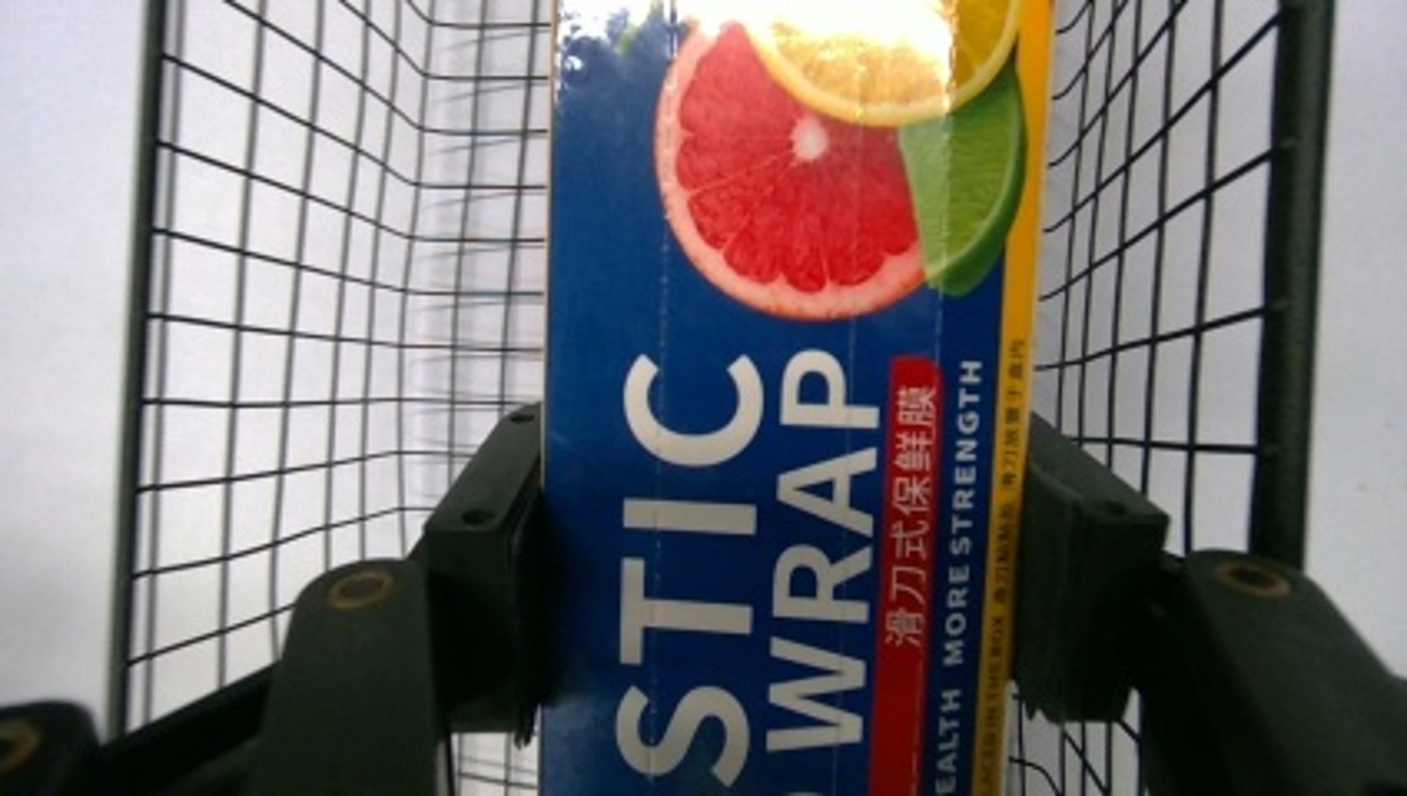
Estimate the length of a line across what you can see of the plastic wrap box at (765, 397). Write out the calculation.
Actual span ~ 4.4 cm
Endpoints: (549, 392), (1023, 403)
Apparent span = sqrt((1023 - 549)**2 + (403 - 392)**2) = 474 px
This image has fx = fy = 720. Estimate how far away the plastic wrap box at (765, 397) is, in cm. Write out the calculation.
Depth = focal length * actual span / apparent span = 720 * 4.4 / 474 = 6.7 cm
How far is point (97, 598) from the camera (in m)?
0.207
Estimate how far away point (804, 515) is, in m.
0.065
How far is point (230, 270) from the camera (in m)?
0.196
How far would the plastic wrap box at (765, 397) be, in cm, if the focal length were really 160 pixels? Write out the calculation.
Depth = focal length * actual span / apparent span = 160 * 4.4 / 474 = 1.5 cm
